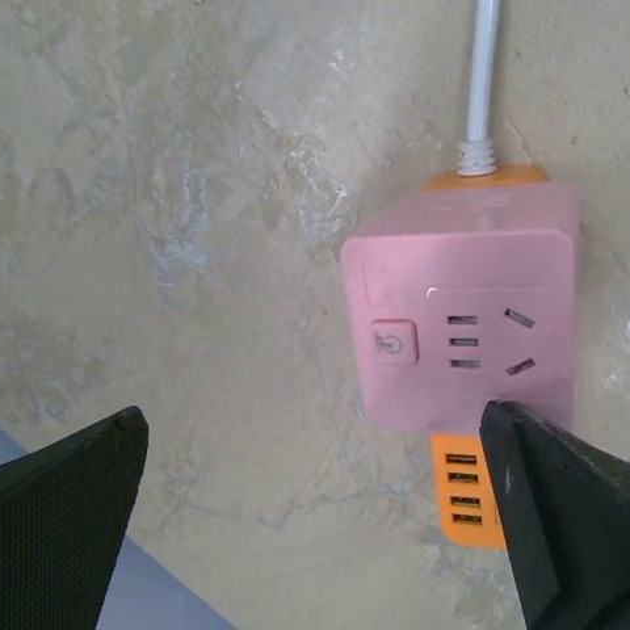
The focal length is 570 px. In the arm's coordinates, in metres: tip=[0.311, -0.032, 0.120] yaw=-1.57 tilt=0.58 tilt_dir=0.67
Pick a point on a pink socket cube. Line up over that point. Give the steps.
Pink socket cube: pixel (460, 265)
Where the gripper would land: (350, 381)
Gap right in the picture ≈ 0.029 m
Gap up in the picture ≈ 0.039 m
Picture right, in the arm's axes = (cos(yaw), sin(yaw)) = (cos(-1.57), sin(-1.57)) = (0.001, -1.000)
Picture up, in the arm's axes = (-sin(yaw), cos(yaw)) = (1.000, 0.001)
Move = gap right · picture right + gap up · picture up = 0.029 · (0.001, -1.000) + 0.039 · (1.000, 0.001) = (0.039, -0.029) m
Goal = tip + move = (0.311, -0.032) + (0.039, -0.029) = (0.350, -0.061) m
Length of the move = √(0.039² + (-0.029)²) = 0.049 m
Already lined up (within 0.02 m)? 0.049 ≥ 0.02, so no
